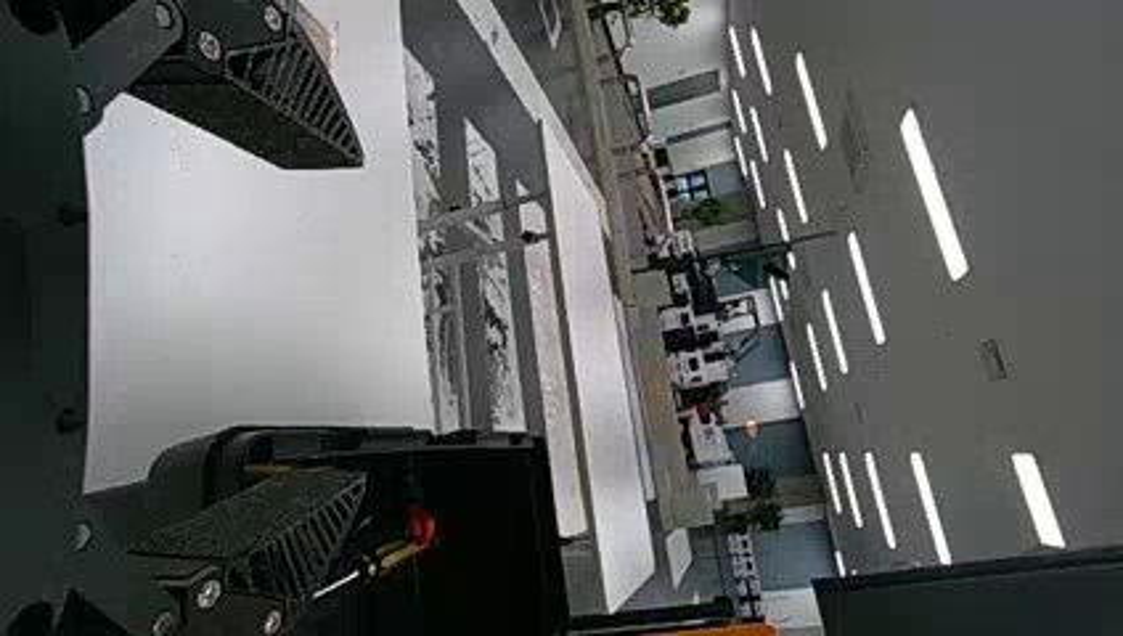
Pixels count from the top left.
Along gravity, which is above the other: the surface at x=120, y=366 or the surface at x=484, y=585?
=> the surface at x=484, y=585
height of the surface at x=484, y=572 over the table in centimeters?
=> 8.1cm
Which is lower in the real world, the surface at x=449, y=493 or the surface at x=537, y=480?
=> the surface at x=449, y=493
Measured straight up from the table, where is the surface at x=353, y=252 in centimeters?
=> 0.0cm
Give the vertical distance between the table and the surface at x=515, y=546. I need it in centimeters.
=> 11.4cm
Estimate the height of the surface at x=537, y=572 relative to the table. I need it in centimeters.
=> 13.2cm
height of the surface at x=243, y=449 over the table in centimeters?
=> 15.0cm
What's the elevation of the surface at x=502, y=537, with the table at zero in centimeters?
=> 10.2cm
